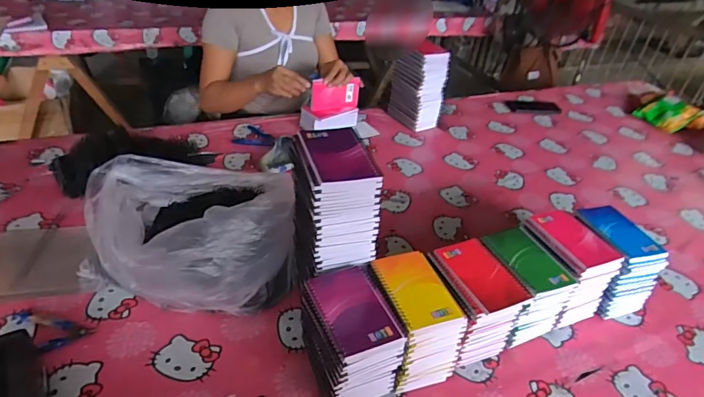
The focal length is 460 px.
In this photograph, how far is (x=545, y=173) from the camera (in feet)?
3.924

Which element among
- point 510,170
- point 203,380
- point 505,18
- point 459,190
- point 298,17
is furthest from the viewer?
point 505,18

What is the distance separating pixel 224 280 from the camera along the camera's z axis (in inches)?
26.63

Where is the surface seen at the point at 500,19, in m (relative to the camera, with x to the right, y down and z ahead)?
(0.859, -1.034, 2.639)

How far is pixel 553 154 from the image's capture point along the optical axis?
4.286 feet

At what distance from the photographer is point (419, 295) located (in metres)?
0.616

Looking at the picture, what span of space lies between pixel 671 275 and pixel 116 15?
2.442 metres

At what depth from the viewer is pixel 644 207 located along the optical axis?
43.77 inches

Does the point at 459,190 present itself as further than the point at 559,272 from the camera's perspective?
Yes

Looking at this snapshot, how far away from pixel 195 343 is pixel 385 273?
1.006ft

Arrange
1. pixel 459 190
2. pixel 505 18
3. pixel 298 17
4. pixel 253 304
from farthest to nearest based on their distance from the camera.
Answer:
1. pixel 505 18
2. pixel 298 17
3. pixel 459 190
4. pixel 253 304

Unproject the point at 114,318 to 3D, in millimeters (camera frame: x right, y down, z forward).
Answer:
(-372, 188, 711)

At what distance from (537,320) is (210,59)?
1.061m

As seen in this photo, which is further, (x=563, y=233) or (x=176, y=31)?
(x=176, y=31)

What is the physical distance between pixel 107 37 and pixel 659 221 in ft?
6.793

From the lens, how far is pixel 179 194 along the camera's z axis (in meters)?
0.861

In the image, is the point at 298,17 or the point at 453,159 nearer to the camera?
the point at 453,159

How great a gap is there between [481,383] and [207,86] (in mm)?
1033

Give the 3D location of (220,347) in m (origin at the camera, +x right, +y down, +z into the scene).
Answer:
(-0.197, 0.223, 0.682)

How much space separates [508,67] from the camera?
2.513 meters

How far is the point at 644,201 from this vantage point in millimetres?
1127

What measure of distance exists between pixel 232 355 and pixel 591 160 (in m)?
1.090

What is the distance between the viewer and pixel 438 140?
4.293ft
